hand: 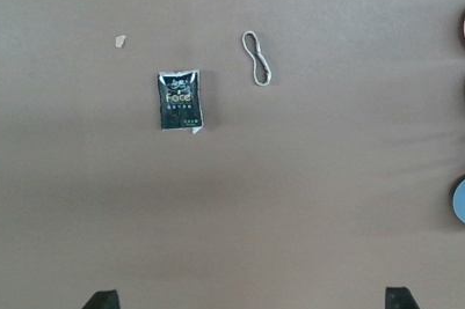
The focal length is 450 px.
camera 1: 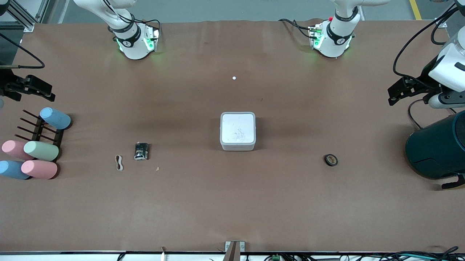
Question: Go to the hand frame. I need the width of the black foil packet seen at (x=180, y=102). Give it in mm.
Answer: Approximately 54 millimeters.

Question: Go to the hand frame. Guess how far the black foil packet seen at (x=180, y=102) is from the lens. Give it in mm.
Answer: 587 millimeters from the camera.

